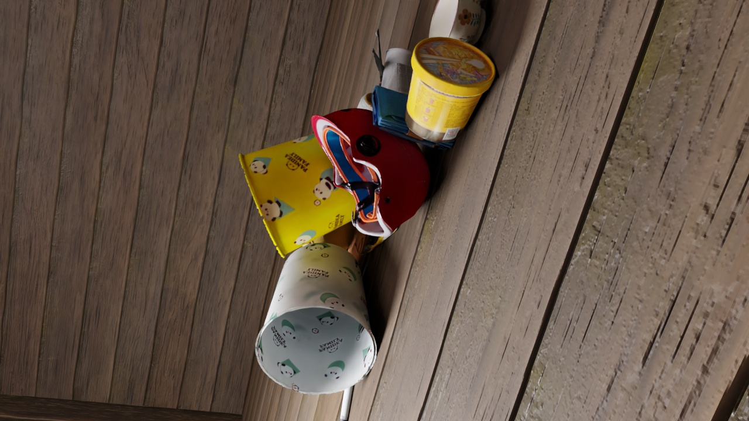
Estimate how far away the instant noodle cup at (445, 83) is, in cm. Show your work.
Endpoints: (449, 37), (449, 141)
Actual size ≈ 15.3 cm
Size in pixels = 141 − 37 = 104 px
Focal length ≈ 540 px
Depth = focal length × actual size / size in pixels = 540 × 15.3 / 104 = 79.4 cm
